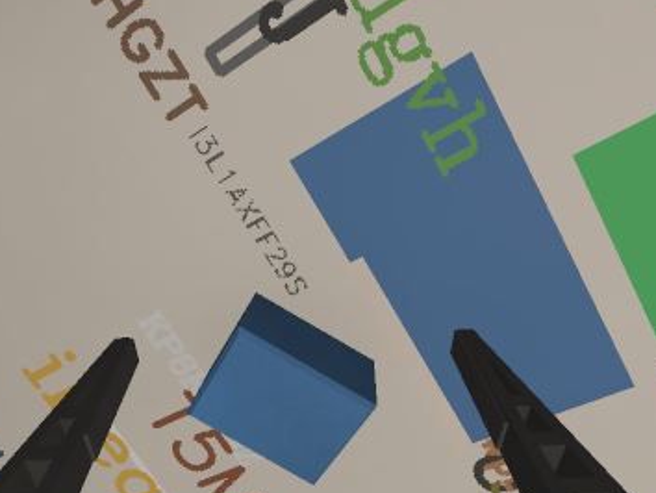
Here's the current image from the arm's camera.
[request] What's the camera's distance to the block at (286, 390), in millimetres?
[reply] 116 mm
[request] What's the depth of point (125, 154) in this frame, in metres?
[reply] 0.120 m
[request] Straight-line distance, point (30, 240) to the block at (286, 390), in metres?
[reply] 0.099 m
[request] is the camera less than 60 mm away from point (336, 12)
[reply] no
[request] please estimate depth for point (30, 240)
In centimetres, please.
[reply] 13.2 cm
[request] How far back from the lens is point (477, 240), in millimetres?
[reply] 123 mm
